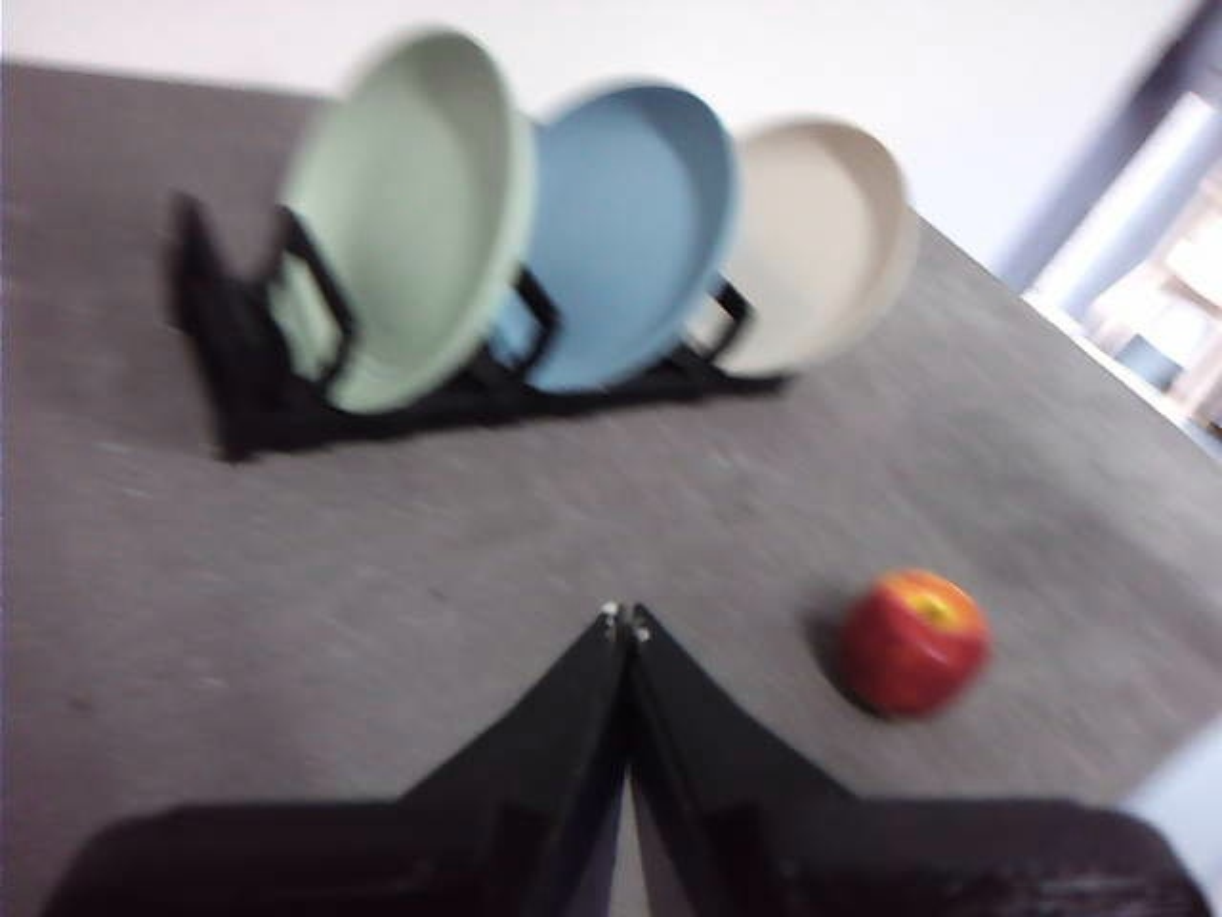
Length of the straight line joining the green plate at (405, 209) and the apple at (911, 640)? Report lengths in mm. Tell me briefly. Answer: Looks like 345 mm.
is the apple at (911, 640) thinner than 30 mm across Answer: No.
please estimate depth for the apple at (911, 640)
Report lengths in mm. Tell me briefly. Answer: 418 mm, roughly.
